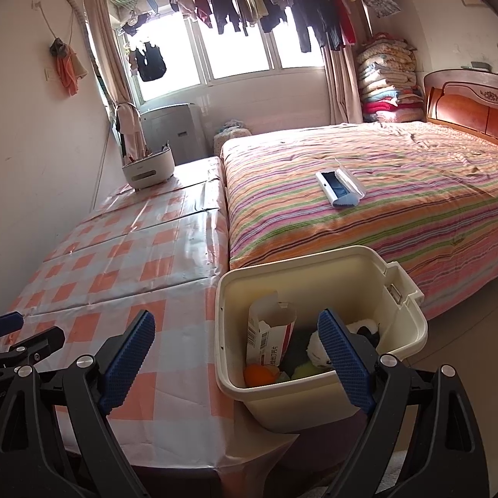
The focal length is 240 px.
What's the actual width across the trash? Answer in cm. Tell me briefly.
In reality, the trash is 6.0 centimetres wide.
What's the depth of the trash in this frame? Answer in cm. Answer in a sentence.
Judging by eye, the trash is 30.0 centimetres from the camera.
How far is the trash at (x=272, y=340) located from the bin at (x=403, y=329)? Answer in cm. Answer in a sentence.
The 3D distance between the trash and the bin comes to 17.1 centimetres.
